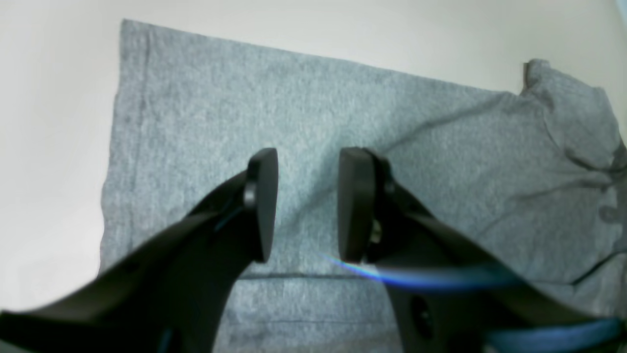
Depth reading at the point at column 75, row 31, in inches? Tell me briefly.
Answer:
About 7.1 inches.
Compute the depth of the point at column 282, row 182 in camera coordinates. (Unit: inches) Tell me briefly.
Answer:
Its depth is about 8.5 inches.
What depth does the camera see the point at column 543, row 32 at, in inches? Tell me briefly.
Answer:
12.1 inches from the camera.
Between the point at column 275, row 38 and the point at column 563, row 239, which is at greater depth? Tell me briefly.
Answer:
Probably the point at column 563, row 239.
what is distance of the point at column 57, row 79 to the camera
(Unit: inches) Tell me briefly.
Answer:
Looks like 7.0 inches.
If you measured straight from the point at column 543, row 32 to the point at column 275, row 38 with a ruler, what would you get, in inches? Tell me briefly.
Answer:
approx 12.5 inches
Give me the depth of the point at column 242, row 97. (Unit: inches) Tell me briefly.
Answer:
About 8.3 inches from the camera.
